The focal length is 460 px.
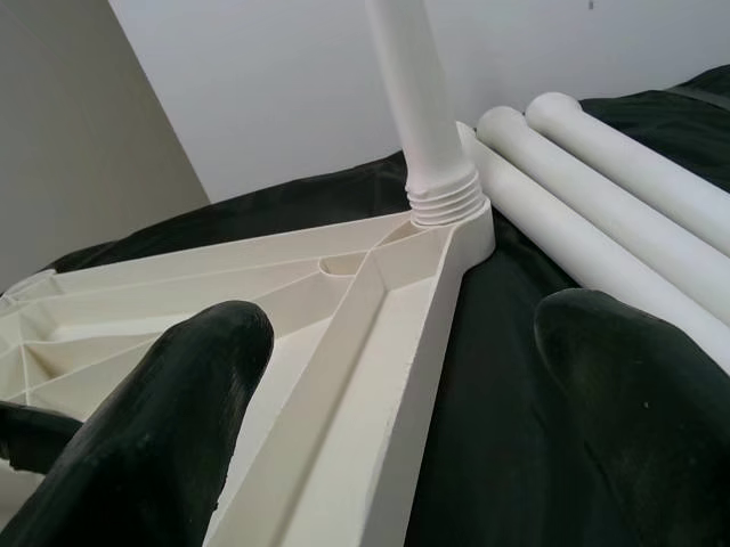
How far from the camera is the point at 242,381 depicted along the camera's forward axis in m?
0.084

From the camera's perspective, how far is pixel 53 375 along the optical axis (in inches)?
13.69

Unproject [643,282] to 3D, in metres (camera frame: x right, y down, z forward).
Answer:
(0.133, 0.007, 0.221)

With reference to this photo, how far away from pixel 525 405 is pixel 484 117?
1.068 feet

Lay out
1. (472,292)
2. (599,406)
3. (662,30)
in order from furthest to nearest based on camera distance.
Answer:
(662,30)
(472,292)
(599,406)

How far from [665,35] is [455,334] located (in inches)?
16.40

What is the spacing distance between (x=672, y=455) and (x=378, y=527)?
0.362 feet

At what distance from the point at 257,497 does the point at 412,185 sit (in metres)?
0.220

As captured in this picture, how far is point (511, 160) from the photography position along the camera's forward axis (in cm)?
38.8

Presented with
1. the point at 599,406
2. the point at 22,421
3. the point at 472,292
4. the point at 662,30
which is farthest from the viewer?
the point at 662,30

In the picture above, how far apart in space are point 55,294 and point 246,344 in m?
0.462

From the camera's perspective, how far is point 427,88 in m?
0.300

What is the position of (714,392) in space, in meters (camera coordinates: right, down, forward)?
(0.046, 0.017, 0.061)

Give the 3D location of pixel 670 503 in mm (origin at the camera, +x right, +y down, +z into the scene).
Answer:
(42, 33, 64)

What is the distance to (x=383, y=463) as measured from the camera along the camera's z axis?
162 mm

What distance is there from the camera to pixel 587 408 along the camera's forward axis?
0.271 feet

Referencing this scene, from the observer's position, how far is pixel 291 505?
18.1cm

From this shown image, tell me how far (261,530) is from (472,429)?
9.0cm

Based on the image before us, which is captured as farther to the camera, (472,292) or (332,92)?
(332,92)

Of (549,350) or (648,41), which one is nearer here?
(549,350)

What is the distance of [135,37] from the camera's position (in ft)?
1.913

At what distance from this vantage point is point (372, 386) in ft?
0.753

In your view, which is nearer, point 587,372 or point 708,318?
point 587,372
